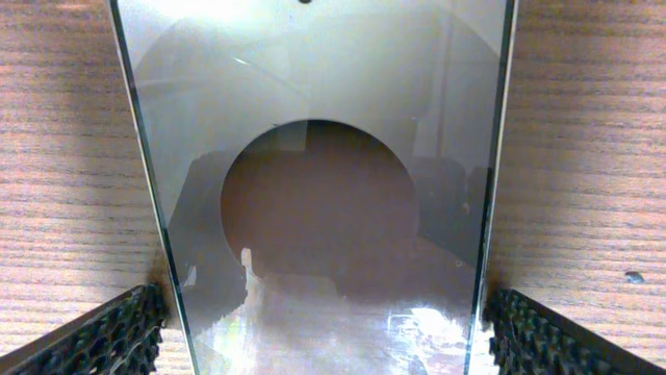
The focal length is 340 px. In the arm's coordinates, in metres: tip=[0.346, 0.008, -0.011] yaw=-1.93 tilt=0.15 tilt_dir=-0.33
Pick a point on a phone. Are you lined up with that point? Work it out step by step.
Phone: pixel (317, 104)
Where the gripper would land: (332, 307)
Gap right in the image ≈ -0.003 m
Gap up in the image ≈ 0.056 m
Image right, in the arm's axes = (cos(yaw), sin(yaw)) = (cos(-1.93), sin(-1.93)) = (-0.352, -0.936)
Image up, in the arm's axes = (-sin(yaw), cos(yaw)) = (0.936, -0.352)
Move = gap right × image right + gap up × image up = -0.003 × (-0.352, -0.936) + 0.056 × (0.936, -0.352) = (0.053, -0.017) m
Goal = tip + move = (0.346, 0.008) + (0.053, -0.017) = (0.399, -0.009) m
Distance to move = √(0.053² + (-0.017)²) = 0.056 m
Lined up (within 0.02 m)? 0.056 ≥ 0.02, so no
